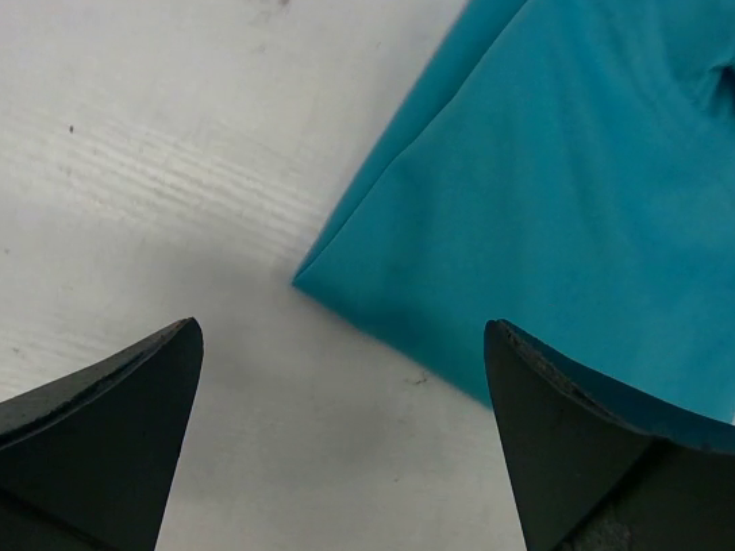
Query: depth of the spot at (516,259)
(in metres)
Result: It's roughly 0.232m from the lens.
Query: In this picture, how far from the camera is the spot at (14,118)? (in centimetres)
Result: It's roughly 18.6cm from the lens.
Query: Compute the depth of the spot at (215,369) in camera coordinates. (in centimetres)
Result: Looks like 21.2cm.
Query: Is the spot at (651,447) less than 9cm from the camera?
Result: Yes.
